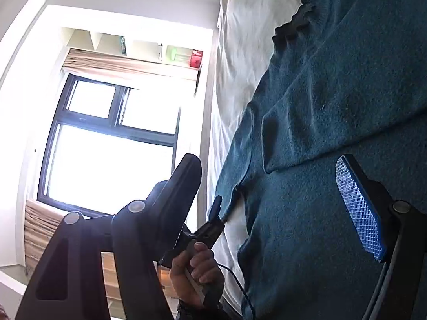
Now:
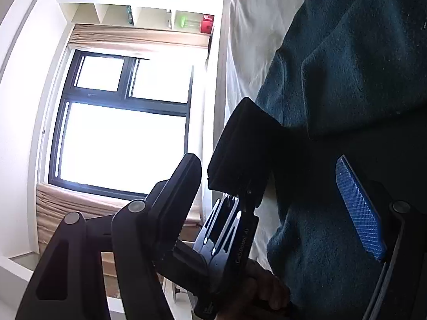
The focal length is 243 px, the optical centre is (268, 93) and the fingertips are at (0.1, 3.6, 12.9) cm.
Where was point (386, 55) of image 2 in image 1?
[306, 120]
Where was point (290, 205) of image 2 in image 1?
[254, 221]
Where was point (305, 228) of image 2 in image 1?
[263, 236]
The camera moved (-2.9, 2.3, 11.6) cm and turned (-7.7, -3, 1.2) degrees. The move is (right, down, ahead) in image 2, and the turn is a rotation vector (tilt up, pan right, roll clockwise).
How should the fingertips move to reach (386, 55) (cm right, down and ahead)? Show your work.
In image 1: (306, 120)
Lens distortion: too large to triangulate
Estimated depth ≈ 16.8 cm
Right of the camera ≈ 9.0 cm
Down from the camera ≈ -2.9 cm
From the fingertips = (right, down, depth) - fingertips = (9.0, -2.9, 16.8) - (0.1, 3.6, 12.9) = (8.9, -6.5, 3.9) cm
Is that point where the fingertips would close? no
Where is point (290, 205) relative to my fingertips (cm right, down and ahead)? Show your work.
In image 1: (254, 221)
Lens distortion: too large to triangulate
Estimated depth ≈ 29.2 cm
Right of the camera ≈ 2.8 cm
Down from the camera ≈ 14.6 cm
From the fingertips = (right, down, depth) - fingertips = (2.8, 14.6, 29.2) - (0.1, 3.6, 12.9) = (2.7, 11.0, 16.3) cm
Is that point where the fingertips would close? no
